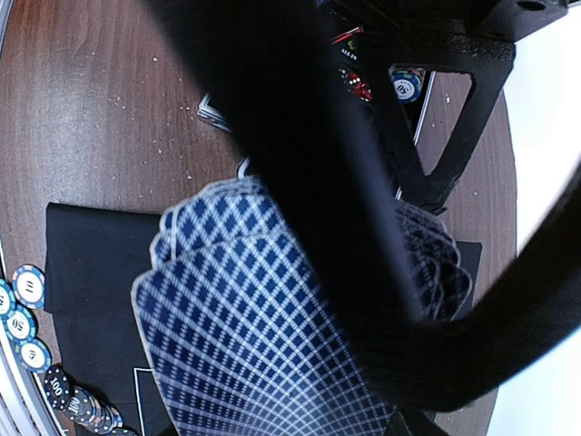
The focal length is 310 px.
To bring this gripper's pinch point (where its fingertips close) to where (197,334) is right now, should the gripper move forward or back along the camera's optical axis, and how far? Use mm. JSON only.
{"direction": "back", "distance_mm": 40}

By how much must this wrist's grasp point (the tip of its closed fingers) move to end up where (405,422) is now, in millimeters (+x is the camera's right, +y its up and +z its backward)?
(24, 7, 35)

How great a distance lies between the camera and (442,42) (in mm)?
95

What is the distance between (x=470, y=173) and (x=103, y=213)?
1.442ft

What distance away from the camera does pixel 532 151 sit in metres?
0.41

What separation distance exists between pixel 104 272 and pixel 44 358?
4.59 inches

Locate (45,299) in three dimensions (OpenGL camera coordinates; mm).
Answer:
(-217, -73, -201)

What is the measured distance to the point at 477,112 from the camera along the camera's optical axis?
9.9 centimetres

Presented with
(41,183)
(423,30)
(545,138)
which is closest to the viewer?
(423,30)

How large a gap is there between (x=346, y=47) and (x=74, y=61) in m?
0.27

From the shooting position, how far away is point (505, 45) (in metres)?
0.09

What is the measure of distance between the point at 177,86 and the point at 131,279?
6.76 inches

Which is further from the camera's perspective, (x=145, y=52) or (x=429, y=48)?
(x=145, y=52)

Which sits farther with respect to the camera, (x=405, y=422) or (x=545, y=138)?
(x=545, y=138)

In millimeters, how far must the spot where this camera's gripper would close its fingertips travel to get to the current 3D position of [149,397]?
238

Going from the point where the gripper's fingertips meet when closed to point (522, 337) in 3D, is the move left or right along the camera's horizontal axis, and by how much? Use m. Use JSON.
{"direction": "right", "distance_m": 0.028}

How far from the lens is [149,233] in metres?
0.23

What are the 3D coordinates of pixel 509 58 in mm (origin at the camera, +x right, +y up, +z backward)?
(82, 60, -87)

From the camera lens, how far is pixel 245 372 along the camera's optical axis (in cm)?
5.7

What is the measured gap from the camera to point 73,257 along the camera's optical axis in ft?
0.69

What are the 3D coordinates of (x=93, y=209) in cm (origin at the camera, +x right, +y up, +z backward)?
(-16.3, 0.5, -21.4)

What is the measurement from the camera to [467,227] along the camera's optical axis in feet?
1.26

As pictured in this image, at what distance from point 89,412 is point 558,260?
334mm

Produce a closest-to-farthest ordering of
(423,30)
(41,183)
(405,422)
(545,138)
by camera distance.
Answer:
(405,422), (423,30), (41,183), (545,138)

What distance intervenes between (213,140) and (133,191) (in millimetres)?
82

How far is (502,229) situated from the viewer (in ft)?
1.39

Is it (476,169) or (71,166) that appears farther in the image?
(476,169)
